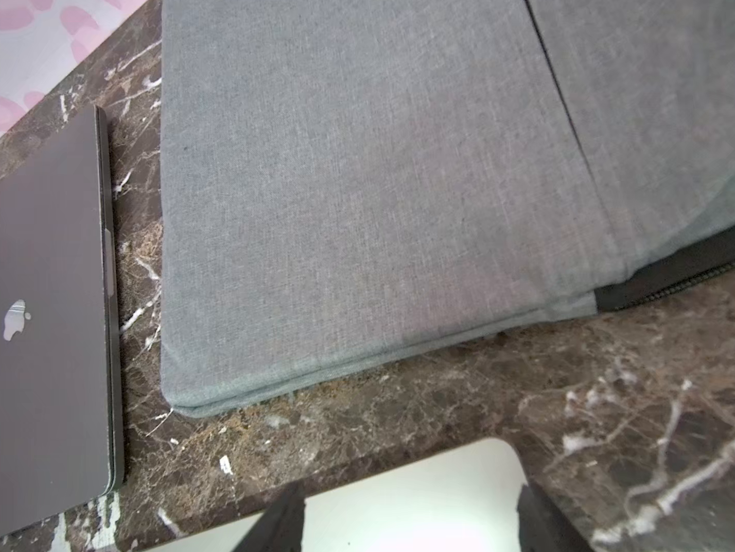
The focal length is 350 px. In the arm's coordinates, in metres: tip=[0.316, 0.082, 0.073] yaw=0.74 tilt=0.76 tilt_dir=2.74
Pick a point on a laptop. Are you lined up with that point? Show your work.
Laptop: at (30, 432)
Spot straight below the gripper: (459, 461)
Gap right in the picture ≈ -0.317 m
Gap up in the picture ≈ -0.006 m, ignoring height (the point only appears above the landing spot because of the viewpoint)
Picture right, in the arm's axes = (cos(yaw), sin(yaw)) = (cos(0.74), sin(0.74)) = (0.738, 0.674)
Picture up, in the arm's axes = (-sin(yaw), cos(yaw)) = (-0.674, 0.738)
Move = gap right · picture right + gap up · picture up = -0.317 · (0.738, 0.674) + (-0.006) · (-0.674, 0.738) = (-0.230, -0.218) m
Goal = tip + move = (0.316, 0.082) + (-0.230, -0.218) = (0.086, -0.136) m
Length of the move = √((-0.230)² + (-0.218)²) = 0.317 m
Lined up (within 0.02 m)? 0.317 ≥ 0.02, so no
